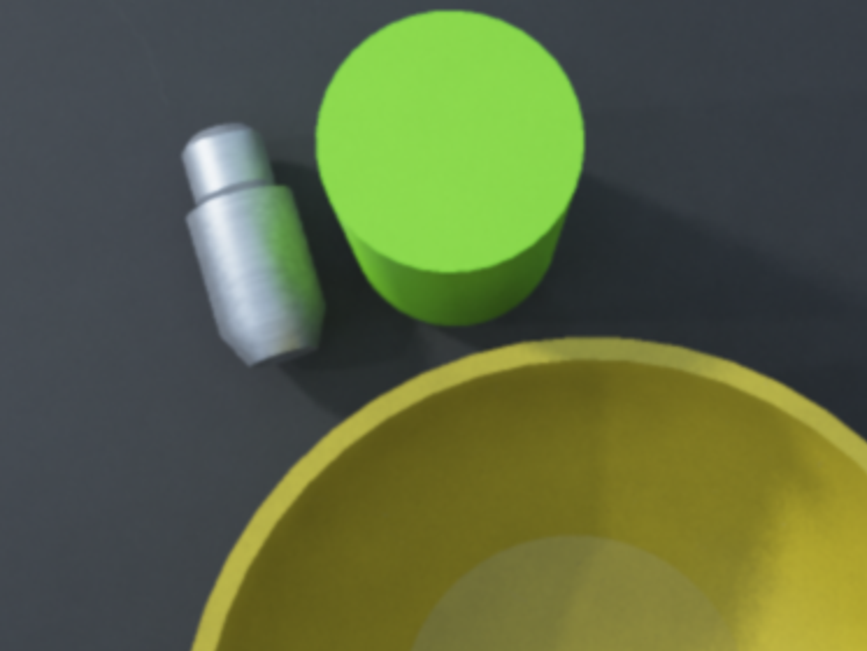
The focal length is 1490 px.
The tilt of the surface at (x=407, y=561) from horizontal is 40°.
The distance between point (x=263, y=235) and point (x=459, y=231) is 0.06 metres.
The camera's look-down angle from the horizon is 83°.
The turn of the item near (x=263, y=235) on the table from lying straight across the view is 73°.
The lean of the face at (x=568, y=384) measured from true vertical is 19°.
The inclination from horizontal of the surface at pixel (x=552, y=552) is 0°.
